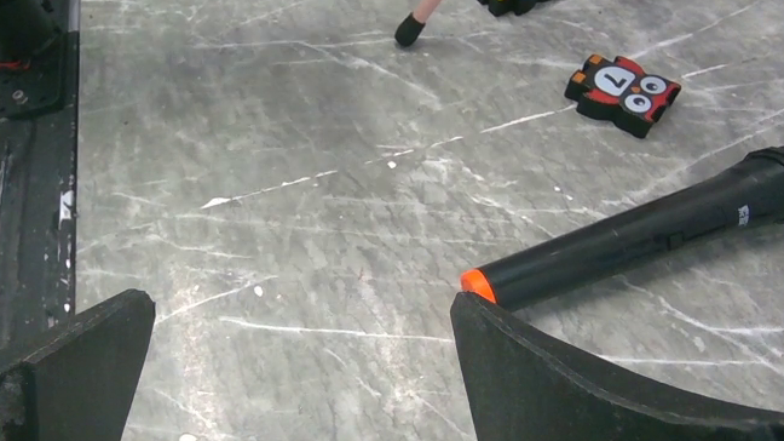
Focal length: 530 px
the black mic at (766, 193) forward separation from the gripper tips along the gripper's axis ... 144 mm
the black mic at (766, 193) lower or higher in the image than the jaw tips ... higher
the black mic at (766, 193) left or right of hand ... right
